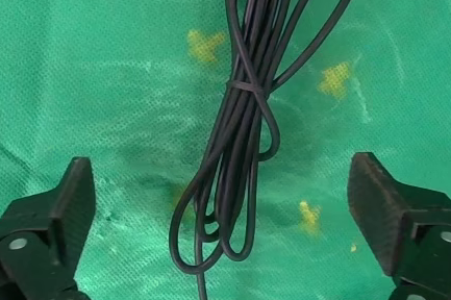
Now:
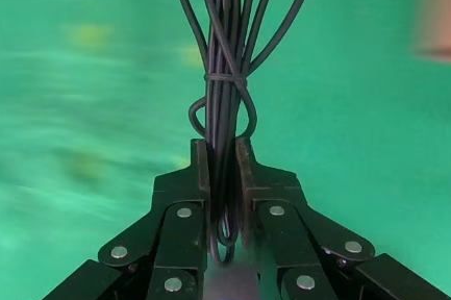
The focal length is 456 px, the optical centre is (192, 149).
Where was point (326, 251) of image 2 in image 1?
on the gripper
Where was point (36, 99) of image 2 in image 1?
[137, 118]
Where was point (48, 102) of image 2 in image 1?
[150, 122]
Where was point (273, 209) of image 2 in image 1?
on the gripper
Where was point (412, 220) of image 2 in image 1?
out of view
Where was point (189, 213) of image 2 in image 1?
on the gripper
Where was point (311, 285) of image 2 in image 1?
on the gripper
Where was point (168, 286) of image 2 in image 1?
on the gripper
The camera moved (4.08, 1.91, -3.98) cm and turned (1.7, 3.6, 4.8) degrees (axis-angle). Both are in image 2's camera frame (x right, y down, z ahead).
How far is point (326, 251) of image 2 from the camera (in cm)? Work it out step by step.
In image 1: it moves with the camera, so can't triangulate
Depth by eye: about 10.1 cm
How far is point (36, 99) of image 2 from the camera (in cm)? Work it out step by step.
In image 1: (137, 118)
Lens distortion: small
Corrected for the turn = (137, 118) rotated by (-1.7, -3.6, -4.8) degrees = (106, 137)
Disparity in x = 106 - 36 = 70 px
Pixels from centre = 106 - 192 = -86 px
Depth = (focal length * move right - pixels from centre * move ahead) / disparity = (456 * 4.08 - (-86) * (-3.98)) / 70 = (1860.48 - 342.28) / 70 = 1518.2 / 70 = 21.7 cm
